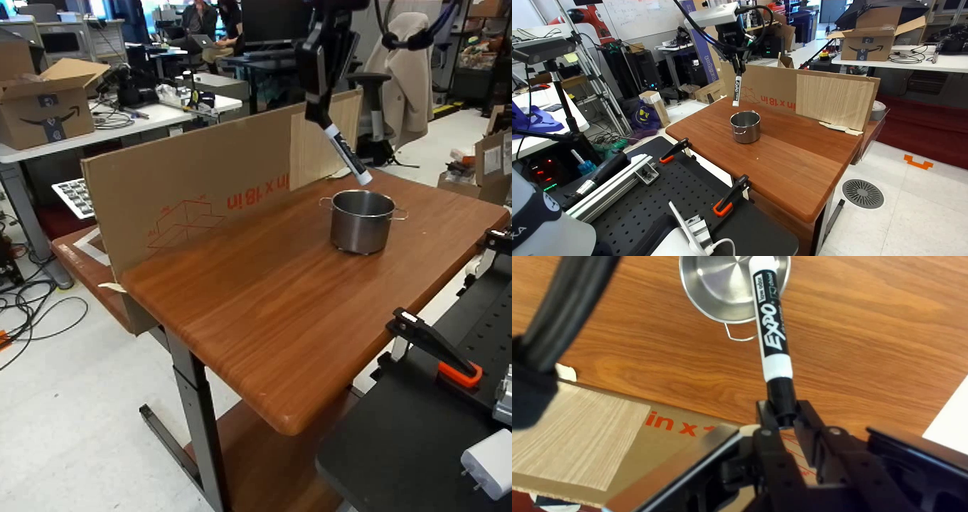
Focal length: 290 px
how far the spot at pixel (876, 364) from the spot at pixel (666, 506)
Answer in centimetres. 34.3 centimetres
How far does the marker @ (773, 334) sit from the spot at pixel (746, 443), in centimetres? 7.8 centimetres
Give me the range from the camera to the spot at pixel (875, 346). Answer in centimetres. 35.3 centimetres
